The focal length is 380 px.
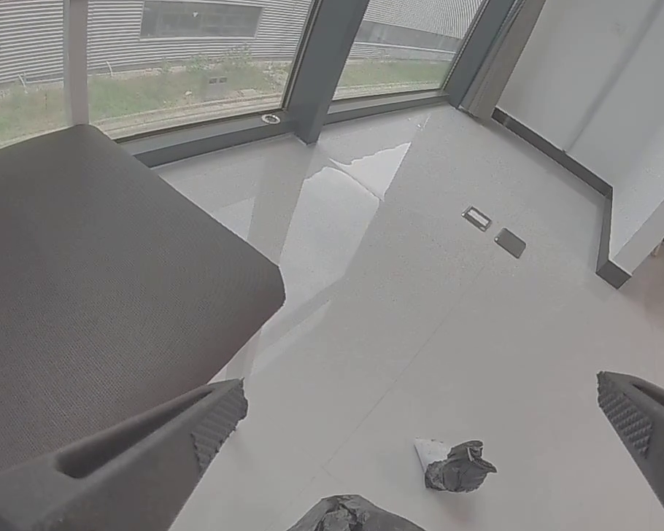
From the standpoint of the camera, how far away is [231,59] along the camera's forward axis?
3.516 feet

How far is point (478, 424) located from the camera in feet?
2.695

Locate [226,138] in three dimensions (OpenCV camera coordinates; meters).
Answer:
(-0.359, -0.405, 1.205)

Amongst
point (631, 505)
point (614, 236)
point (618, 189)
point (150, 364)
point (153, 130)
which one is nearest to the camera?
point (150, 364)

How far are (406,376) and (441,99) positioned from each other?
2.038 metres

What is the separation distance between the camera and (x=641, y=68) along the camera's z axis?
169.3cm

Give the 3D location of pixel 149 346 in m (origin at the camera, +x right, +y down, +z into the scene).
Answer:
(-0.142, 0.065, 0.290)

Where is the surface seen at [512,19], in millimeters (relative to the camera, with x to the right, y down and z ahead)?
(1100, -1538, 1864)

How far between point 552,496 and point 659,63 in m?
2.554

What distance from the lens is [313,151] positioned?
1395 mm

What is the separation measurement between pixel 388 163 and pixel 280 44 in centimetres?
64.5

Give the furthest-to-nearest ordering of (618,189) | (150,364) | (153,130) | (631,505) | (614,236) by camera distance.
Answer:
(618,189) > (614,236) > (153,130) > (631,505) > (150,364)

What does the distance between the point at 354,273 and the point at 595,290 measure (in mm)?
1071

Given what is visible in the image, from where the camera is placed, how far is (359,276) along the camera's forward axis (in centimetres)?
104.0

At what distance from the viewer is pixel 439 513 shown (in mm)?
662

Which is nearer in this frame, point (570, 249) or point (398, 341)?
point (398, 341)

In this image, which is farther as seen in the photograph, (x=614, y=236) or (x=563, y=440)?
(x=614, y=236)

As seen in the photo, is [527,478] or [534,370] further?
[534,370]

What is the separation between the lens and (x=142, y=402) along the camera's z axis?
0.862 feet

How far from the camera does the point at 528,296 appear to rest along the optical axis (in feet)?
3.920

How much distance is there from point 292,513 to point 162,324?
1.612 ft

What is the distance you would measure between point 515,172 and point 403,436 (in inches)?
67.19

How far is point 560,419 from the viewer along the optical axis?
87.5 centimetres
